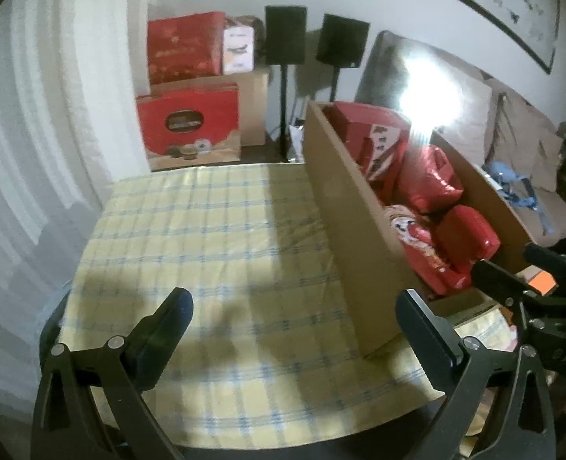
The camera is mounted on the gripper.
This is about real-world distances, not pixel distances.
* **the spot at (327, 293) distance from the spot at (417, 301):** 7.1 inches
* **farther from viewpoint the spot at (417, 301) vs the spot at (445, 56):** The spot at (445, 56)
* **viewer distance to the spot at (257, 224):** 13.1 inches
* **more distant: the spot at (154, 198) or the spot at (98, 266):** The spot at (154, 198)
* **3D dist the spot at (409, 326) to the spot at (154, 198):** 15.2 inches
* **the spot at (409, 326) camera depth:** 3.5 inches
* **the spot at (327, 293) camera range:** 10.4 inches
